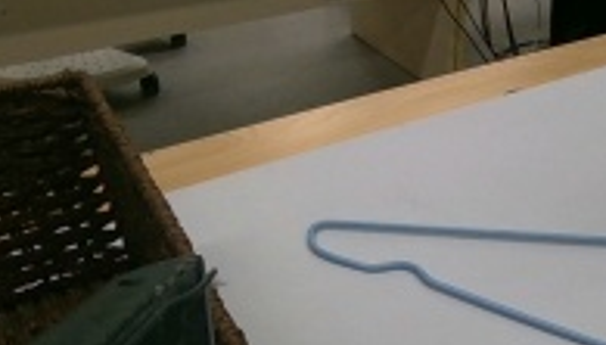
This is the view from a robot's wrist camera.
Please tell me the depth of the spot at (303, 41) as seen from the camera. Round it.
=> 223 centimeters.
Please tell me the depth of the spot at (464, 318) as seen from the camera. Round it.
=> 35 centimeters.
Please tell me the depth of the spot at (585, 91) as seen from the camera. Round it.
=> 57 centimeters.
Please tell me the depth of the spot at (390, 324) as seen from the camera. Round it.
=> 35 centimeters.
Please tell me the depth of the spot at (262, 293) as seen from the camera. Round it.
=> 38 centimeters.
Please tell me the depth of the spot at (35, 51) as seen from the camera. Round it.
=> 143 centimeters.
